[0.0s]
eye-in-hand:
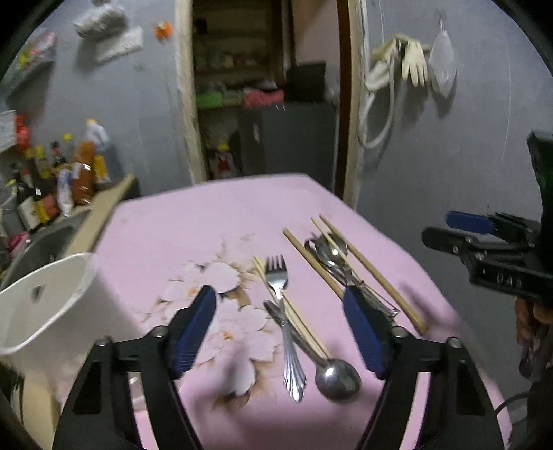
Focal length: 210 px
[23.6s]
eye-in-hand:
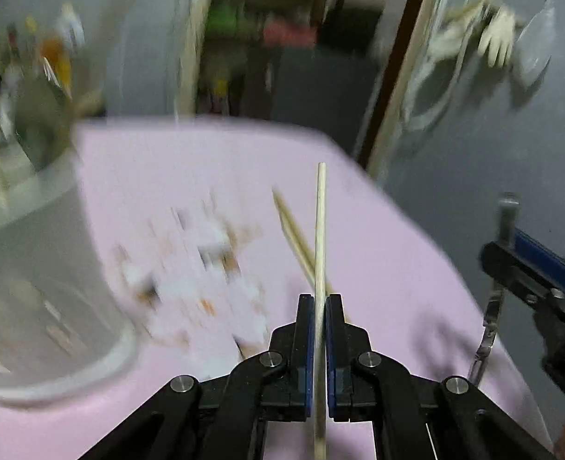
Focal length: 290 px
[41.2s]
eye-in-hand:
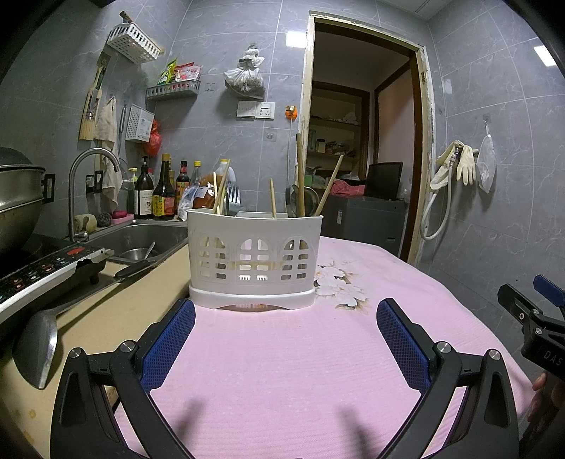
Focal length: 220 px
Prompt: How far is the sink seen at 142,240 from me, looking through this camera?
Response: 69.9 cm

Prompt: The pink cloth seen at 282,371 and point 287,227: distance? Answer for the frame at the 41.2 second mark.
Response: 16.5 cm

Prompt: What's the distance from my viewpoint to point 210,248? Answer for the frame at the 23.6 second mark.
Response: 24.2 cm

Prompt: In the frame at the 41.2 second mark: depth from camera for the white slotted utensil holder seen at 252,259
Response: 26.8 cm

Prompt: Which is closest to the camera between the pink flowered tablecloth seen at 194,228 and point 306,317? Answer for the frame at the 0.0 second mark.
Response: point 306,317

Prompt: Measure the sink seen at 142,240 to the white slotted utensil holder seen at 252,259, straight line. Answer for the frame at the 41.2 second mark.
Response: 66.3 cm

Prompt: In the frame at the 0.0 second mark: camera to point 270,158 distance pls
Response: 112.6 cm

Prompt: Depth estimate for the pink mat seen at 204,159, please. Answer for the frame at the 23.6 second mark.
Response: 35.9 cm

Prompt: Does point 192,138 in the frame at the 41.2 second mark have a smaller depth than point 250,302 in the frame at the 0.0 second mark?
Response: no

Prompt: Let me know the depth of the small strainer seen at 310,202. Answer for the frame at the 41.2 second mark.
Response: 30.9 cm

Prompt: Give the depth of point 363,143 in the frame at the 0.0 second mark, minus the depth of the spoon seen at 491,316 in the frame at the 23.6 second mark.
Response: 69.6 cm

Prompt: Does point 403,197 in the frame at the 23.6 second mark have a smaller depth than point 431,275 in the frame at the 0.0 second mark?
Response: no

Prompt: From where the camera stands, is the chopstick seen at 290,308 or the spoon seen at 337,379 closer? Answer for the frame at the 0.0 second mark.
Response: the spoon

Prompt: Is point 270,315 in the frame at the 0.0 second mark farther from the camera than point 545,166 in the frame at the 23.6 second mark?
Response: no

